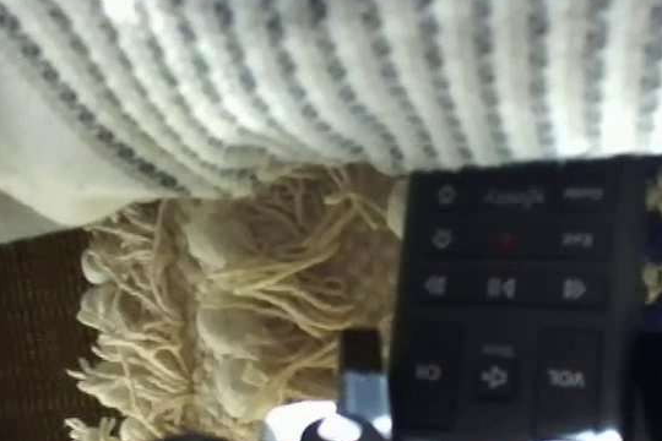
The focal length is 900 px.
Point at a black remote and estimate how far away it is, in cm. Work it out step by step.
Location: (519, 287)
Opposite edges: (397, 308), (634, 333)
Apparent size = √((634 − 397)² + (333 − 308)²) = 238 px
Real size ≈ 4.3 cm
Distance from the camera = focal length × real size / apparent size = 900 × 4.3 / 238 = 16.3 cm
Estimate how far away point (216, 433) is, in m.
0.250
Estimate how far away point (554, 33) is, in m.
0.111
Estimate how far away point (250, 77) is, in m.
0.130
